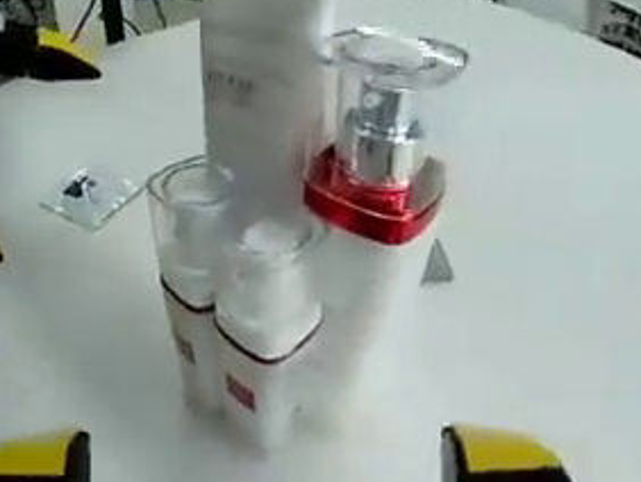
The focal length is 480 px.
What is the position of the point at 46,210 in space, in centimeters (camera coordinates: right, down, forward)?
(-19.8, -2.1, 30.8)

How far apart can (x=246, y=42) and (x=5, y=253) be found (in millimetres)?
241

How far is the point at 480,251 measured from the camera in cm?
31.4

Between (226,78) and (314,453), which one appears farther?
(314,453)

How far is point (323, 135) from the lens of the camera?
0.143m

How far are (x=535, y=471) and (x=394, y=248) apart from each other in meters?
0.072

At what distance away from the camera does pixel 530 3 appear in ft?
6.426

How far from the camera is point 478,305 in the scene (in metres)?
0.276

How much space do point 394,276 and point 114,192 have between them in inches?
10.23

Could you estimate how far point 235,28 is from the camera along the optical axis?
0.454ft

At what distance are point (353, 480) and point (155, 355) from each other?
116 millimetres

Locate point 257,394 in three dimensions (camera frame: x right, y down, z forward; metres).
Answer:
(-0.021, 0.053, 0.159)

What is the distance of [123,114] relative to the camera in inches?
16.63

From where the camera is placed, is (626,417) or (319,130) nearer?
(319,130)

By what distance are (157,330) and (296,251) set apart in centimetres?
14.6

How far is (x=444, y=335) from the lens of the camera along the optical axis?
258 millimetres

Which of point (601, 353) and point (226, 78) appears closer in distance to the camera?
point (226, 78)

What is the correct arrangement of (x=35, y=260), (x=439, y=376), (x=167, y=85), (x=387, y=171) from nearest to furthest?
(x=387, y=171) < (x=439, y=376) < (x=35, y=260) < (x=167, y=85)

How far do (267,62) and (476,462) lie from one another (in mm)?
121

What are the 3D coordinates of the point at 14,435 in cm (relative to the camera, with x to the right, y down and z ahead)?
(-14.3, 9.6, 18.2)

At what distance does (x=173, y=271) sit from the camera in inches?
6.02

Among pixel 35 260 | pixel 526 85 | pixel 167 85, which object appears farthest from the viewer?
pixel 526 85

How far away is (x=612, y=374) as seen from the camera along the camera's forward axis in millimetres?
240
